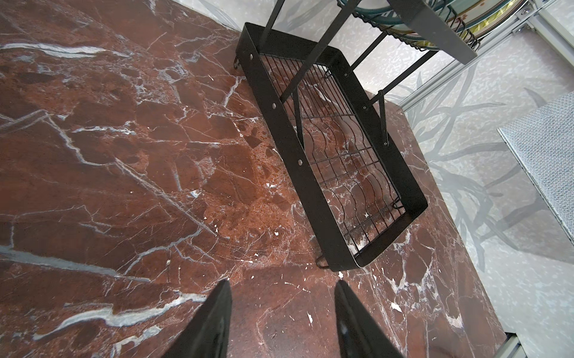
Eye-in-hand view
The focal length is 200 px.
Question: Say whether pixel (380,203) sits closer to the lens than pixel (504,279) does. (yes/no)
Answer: yes

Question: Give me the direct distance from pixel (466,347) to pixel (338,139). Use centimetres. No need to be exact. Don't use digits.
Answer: forty-nine centimetres

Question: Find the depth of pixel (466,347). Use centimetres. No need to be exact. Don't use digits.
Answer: forty-two centimetres

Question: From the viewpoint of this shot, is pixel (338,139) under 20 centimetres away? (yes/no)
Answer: no

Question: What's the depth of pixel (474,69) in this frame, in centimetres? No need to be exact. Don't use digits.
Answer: sixty-five centimetres

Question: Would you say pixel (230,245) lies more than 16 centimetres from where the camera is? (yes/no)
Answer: yes

